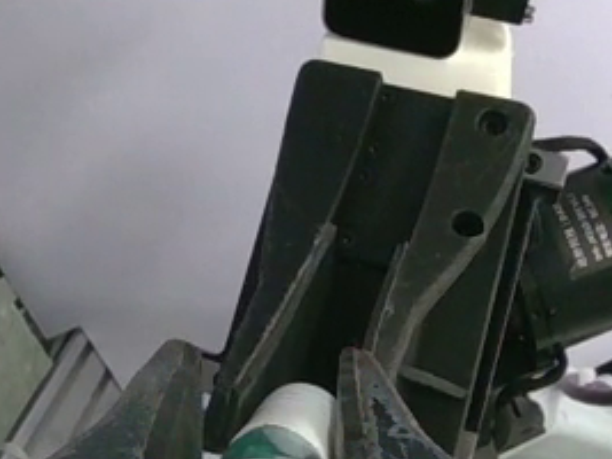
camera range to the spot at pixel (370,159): 266 millimetres
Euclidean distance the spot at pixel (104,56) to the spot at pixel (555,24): 341 millimetres
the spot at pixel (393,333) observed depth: 206 millimetres
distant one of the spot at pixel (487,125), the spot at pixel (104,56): The spot at pixel (104,56)
